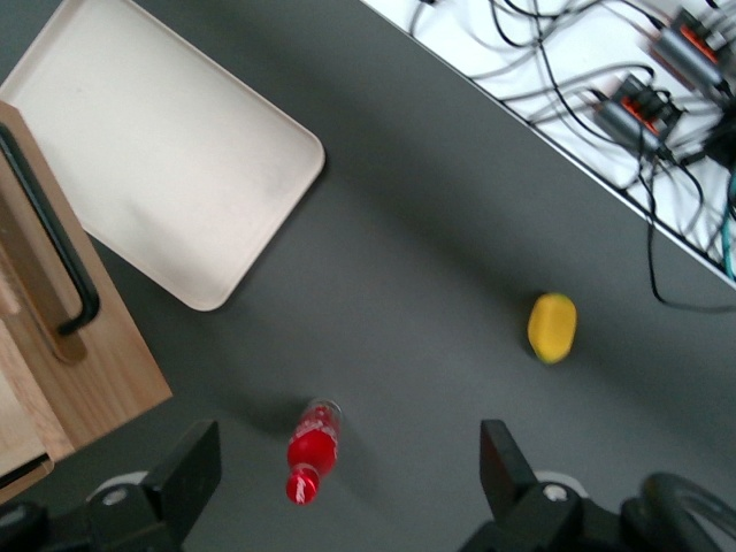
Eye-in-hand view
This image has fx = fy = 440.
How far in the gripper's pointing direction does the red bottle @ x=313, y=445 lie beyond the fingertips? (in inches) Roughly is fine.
11 in
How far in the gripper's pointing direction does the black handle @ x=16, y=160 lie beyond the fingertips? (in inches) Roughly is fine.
6 in
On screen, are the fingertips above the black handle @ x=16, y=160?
No
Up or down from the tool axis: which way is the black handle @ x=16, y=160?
Up
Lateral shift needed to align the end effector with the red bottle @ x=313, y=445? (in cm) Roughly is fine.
5 cm left
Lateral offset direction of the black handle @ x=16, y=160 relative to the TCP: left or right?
Left
